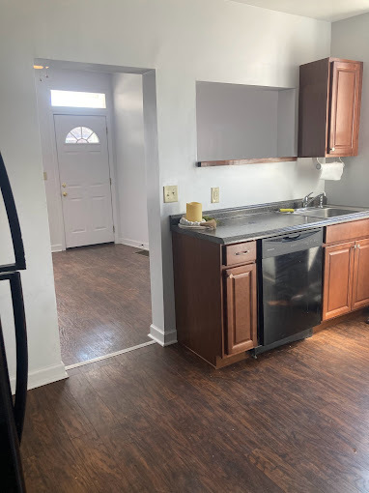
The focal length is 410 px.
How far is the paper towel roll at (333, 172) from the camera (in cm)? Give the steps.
Opposite edges: (319, 171), (343, 171)
Physical span ~ 20.3 cm
Span in the image = 343 - 319 = 24 px
Depth = focal length * physical span / span in the image = 410 * 20.3 / 24 = 346.8 cm
